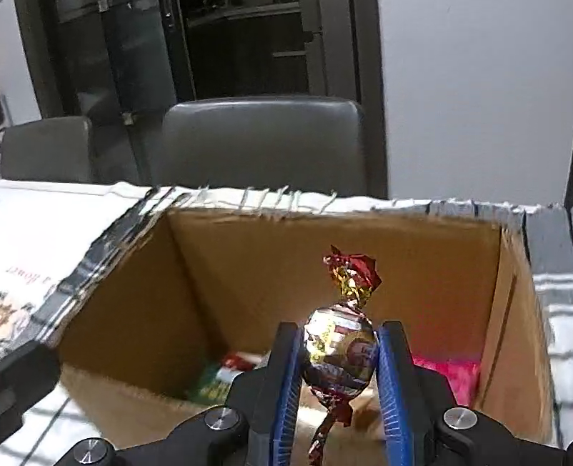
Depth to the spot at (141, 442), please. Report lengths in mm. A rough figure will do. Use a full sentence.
Seen from the camera, the spot at (141, 442) lies at a depth of 206 millimeters.

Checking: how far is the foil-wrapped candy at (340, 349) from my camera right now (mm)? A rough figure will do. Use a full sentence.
From where the picture was taken, the foil-wrapped candy at (340, 349) is about 112 millimeters away.

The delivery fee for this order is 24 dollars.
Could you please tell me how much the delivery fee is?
24 dollars

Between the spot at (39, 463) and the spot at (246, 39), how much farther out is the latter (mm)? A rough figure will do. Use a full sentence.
Along the optical axis, the spot at (246, 39) lies beyond the spot at (39, 463) by 2993 millimeters.

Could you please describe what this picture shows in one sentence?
A gripper holds a shiny wrapped candy in front of an open cardboard box with a few items inside, on a table with a patterned cloth and chairs behind it.

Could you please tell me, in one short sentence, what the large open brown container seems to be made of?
It seems to be made of cardboard.

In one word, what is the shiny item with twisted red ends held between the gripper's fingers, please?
Candy

